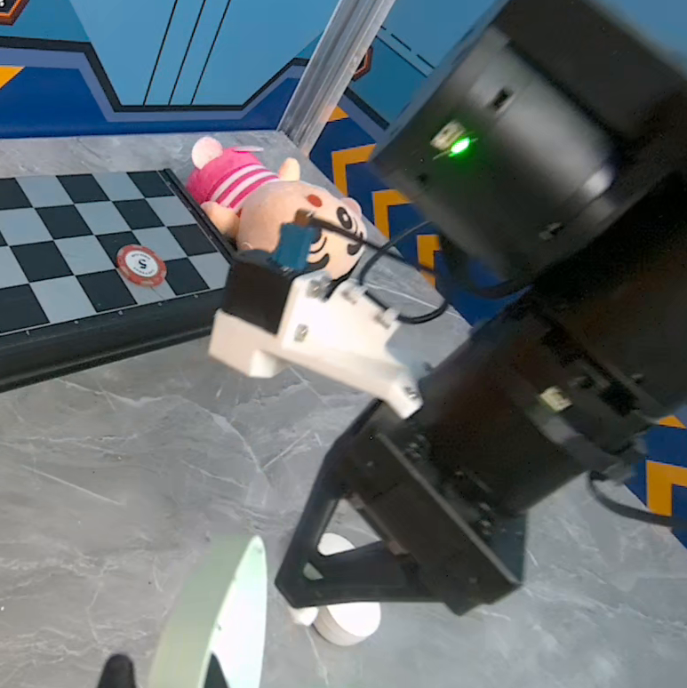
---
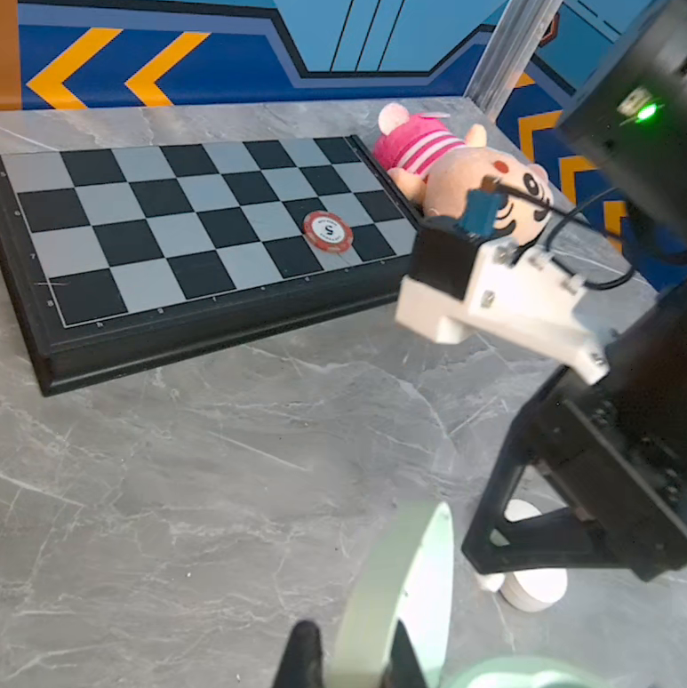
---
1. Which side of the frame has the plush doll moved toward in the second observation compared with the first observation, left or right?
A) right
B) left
A
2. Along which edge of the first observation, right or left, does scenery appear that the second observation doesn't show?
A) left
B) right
B
